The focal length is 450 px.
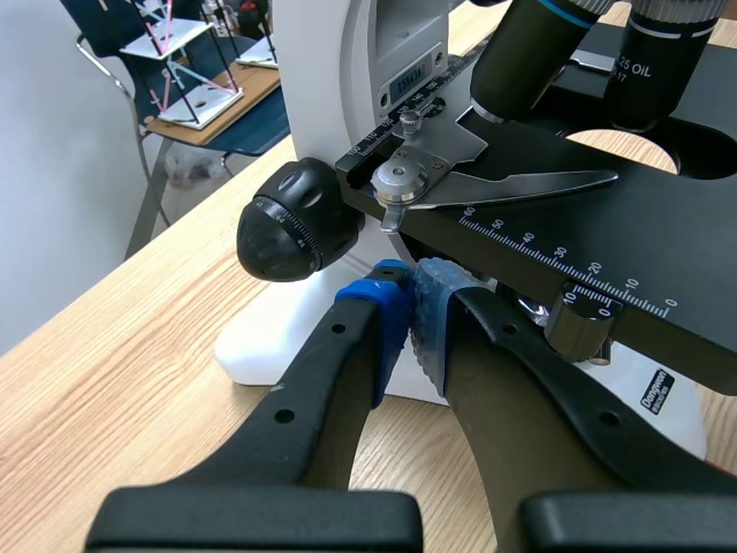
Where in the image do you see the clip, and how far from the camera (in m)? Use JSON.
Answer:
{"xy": [518, 187], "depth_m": 0.143}

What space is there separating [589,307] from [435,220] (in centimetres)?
5.1

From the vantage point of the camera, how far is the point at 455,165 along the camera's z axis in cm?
15.2

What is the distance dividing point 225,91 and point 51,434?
0.99 meters

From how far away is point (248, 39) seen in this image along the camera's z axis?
1.25 m

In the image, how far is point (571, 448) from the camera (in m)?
0.07

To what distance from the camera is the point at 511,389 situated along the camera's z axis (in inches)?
3.30

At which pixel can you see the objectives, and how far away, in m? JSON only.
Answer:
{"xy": [523, 58], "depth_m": 0.121}

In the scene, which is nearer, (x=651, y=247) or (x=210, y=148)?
(x=651, y=247)

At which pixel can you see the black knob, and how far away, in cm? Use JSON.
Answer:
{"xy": [287, 222], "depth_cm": 20.8}

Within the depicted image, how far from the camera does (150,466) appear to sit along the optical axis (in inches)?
11.55

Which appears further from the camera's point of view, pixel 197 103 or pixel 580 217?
pixel 197 103

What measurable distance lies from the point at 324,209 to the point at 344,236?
19 mm

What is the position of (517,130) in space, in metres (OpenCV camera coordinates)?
(0.051, -0.055, 0.160)

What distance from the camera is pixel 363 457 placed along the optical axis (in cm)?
28.1

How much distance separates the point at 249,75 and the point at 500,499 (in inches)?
49.40

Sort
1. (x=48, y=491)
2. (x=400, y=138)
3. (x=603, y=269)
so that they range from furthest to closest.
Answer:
(x=48, y=491) > (x=400, y=138) > (x=603, y=269)

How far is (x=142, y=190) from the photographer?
1420mm

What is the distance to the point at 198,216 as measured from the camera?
435 mm

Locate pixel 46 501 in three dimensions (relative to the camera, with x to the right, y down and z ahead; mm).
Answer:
(-209, 139, 288)
